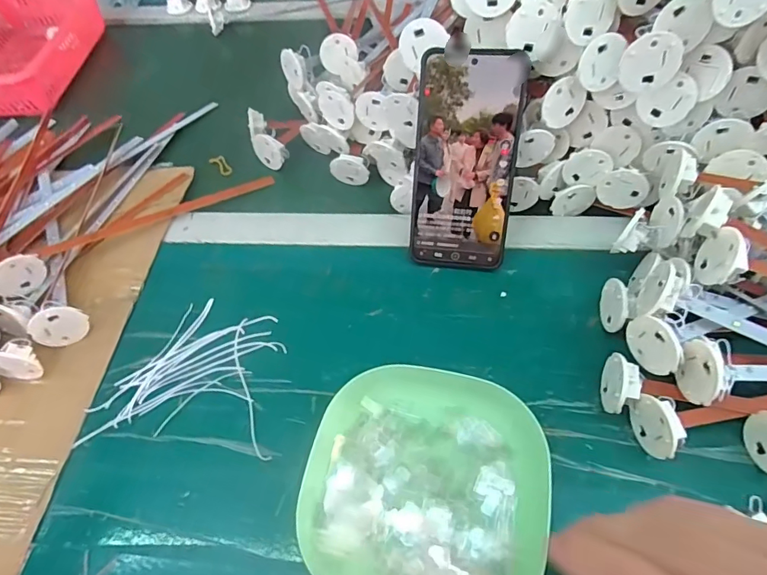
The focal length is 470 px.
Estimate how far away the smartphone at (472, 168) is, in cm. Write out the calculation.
Edges: (476, 48), (458, 267)
Physical size across the view: about 17.2 cm
Size in pixels = sqrt((476 - 458)^2 + (267 - 48)^2) = 220 px
Depth = focal length * physical size / size in pixels = 470 * 17.2 / 220 = 36.7 cm
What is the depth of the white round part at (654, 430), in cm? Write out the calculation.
Edges: (656, 397), (657, 459)
Physical size across the view: about 3.9 cm
Size in pixels = sqrt((657 - 656)^2 + (459 - 397)^2) = 62 px
Depth = focal length * physical size / size in pixels = 470 * 3.9 / 62 = 29.6 cm
